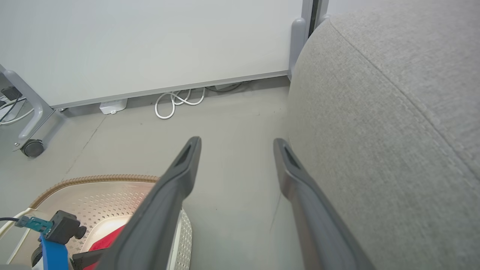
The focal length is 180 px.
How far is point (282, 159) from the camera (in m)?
0.089
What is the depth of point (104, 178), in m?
0.330
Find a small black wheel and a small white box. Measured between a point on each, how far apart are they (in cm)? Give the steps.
Small black wheel: pixel (32, 148), depth ≈ 59.8 cm
Small white box: pixel (112, 107), depth ≈ 71.5 cm
Difference across the image ≈ 26.4 cm
Depth difference = 71.5 − 59.8 = 11.7 cm
Distance = √(difference across the image² + depth difference²) = √(26.4² + 11.7²) = 28.9 cm
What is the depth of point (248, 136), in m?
0.563
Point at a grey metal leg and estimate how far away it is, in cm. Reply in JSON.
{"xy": [37, 112], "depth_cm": 65.0}
